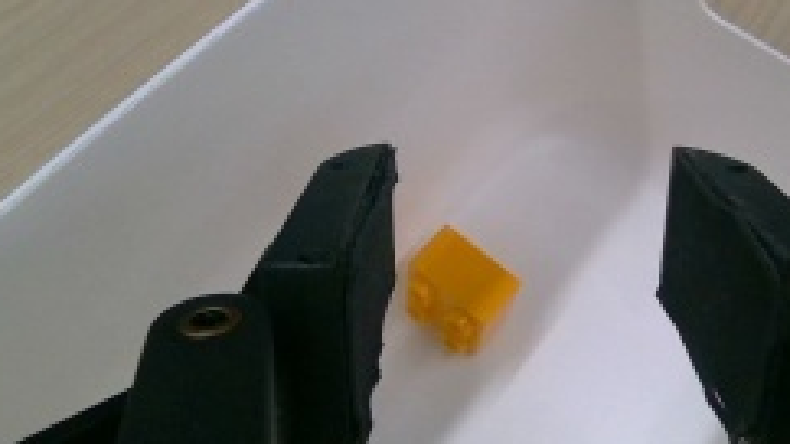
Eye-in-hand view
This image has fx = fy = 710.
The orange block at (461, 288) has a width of 3.3 cm.
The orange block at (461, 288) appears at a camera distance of 22.2 cm.
